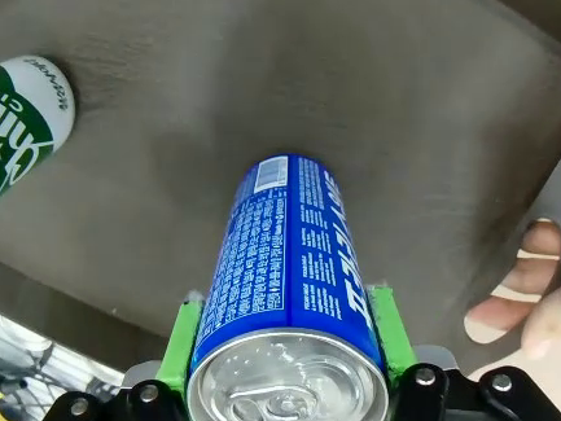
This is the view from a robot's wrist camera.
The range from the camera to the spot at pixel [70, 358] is 73.2 centimeters.
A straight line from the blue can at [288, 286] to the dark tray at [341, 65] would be 12.6 centimeters long.
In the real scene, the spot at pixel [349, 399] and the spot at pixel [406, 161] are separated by 14.4 centimeters, point to point.
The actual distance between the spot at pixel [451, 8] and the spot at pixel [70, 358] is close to 78.0 centimeters.
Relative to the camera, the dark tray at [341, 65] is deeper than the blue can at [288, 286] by 8.9 centimeters.
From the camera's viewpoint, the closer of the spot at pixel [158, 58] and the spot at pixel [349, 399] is the spot at pixel [349, 399].
